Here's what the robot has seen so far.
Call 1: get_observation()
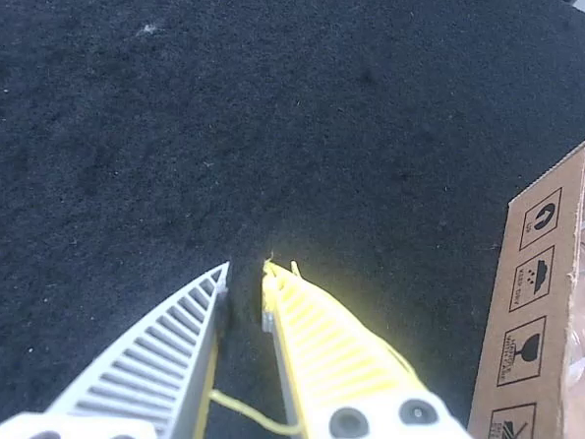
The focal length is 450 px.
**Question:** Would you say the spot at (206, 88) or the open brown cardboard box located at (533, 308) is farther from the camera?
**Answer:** The spot at (206, 88).

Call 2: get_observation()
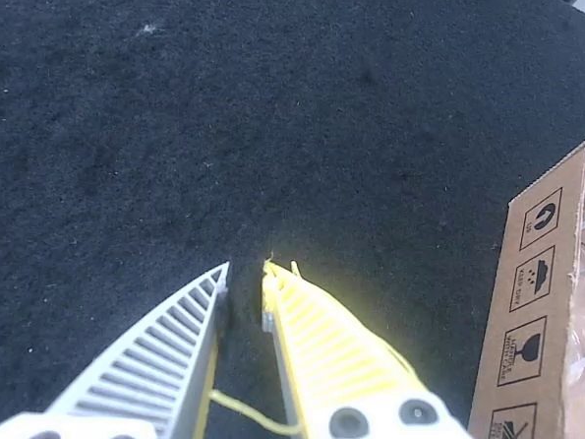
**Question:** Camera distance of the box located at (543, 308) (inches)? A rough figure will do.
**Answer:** 6 inches.

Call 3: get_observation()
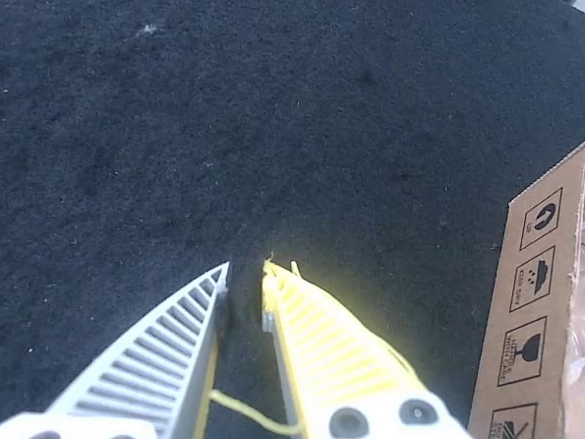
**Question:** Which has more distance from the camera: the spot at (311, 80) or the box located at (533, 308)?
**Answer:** The spot at (311, 80).

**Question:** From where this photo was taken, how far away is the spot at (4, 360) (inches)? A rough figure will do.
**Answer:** 6 inches.

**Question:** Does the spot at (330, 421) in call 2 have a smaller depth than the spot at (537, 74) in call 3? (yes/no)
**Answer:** Yes.

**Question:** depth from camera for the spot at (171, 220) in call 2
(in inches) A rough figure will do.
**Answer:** 7 inches.

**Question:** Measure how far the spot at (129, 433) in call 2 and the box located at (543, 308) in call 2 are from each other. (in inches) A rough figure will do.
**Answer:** 6 inches.

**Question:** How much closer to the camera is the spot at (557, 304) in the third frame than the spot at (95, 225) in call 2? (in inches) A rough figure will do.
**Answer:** 1 inch.

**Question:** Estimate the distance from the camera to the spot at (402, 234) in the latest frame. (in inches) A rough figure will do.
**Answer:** 8 inches.

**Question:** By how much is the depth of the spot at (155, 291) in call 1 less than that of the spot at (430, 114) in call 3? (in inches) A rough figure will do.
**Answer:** 3 inches.

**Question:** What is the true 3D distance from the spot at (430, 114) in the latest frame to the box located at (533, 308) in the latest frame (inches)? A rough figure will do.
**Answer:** 5 inches.

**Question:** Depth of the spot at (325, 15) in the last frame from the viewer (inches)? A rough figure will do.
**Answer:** 11 inches.

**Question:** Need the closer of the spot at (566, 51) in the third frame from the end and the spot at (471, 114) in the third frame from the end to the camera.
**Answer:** The spot at (471, 114) in the third frame from the end.

